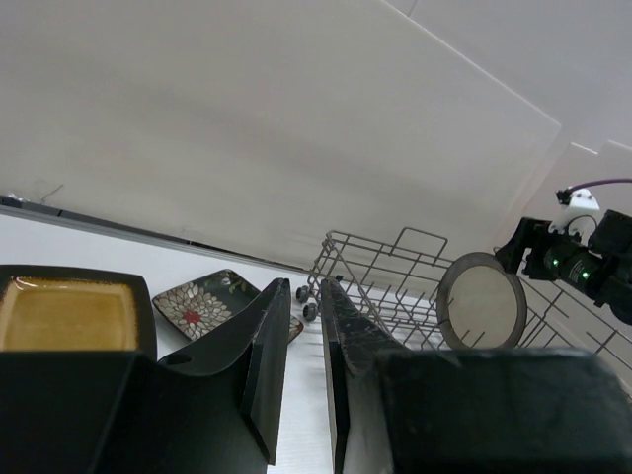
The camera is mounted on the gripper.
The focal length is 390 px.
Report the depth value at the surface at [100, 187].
70.2 cm

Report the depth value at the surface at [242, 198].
79.7 cm

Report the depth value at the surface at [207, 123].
69.7 cm

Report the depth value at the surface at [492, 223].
104.9 cm

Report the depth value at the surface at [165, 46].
61.4 cm

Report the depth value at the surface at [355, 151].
81.2 cm

